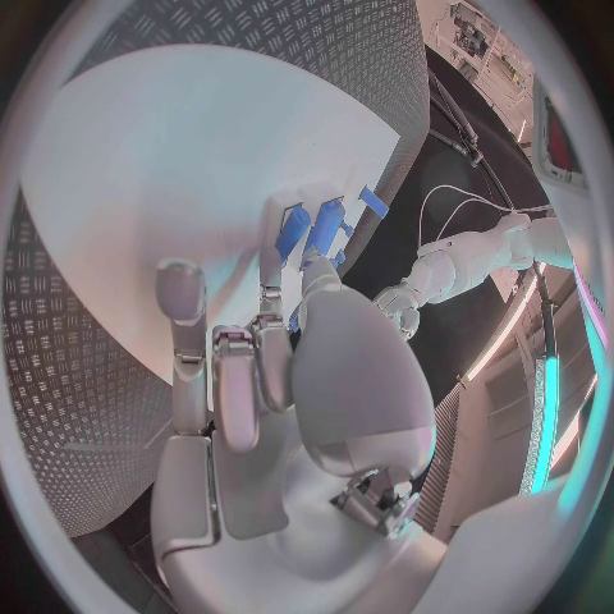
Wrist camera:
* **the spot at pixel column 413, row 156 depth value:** 38.9 centimetres
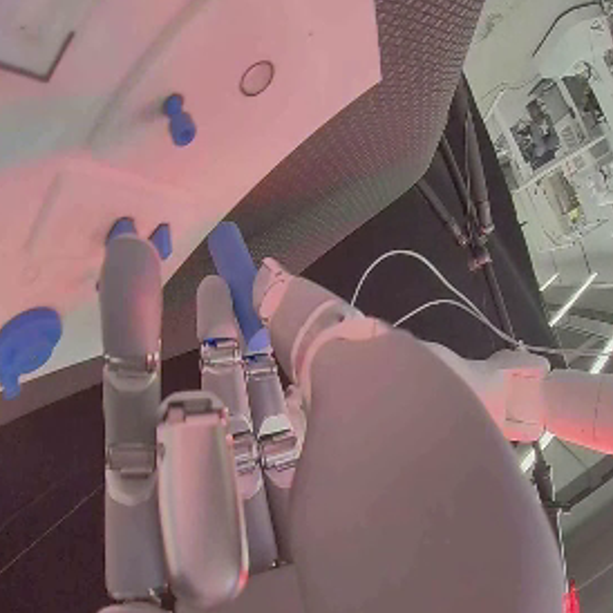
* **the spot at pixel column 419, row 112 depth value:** 32.2 centimetres
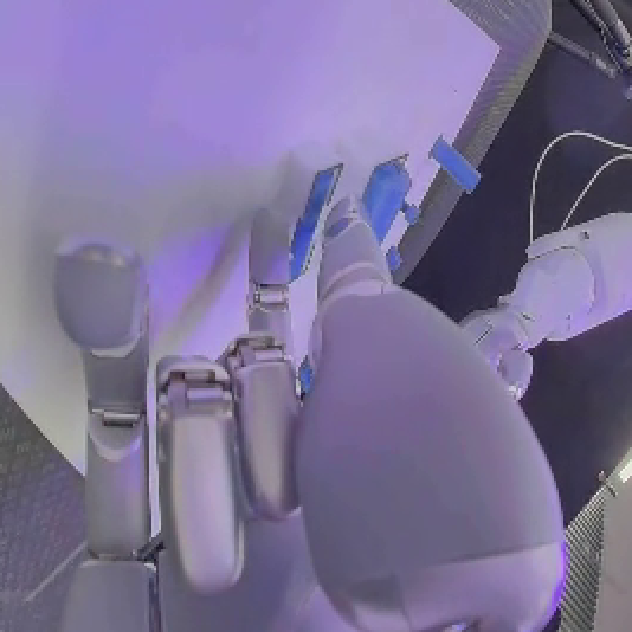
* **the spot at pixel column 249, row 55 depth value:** 7.3 centimetres
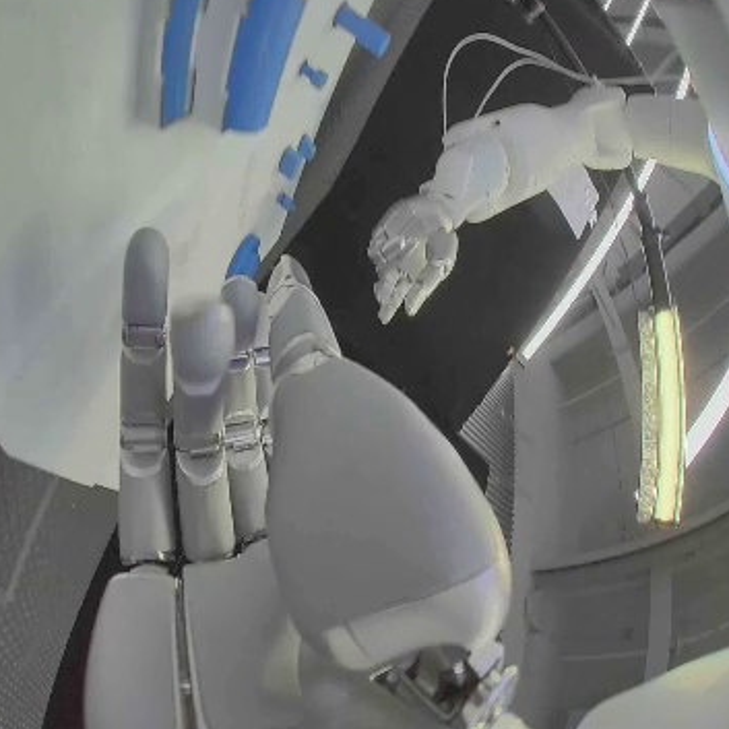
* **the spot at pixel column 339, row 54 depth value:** 20.1 centimetres
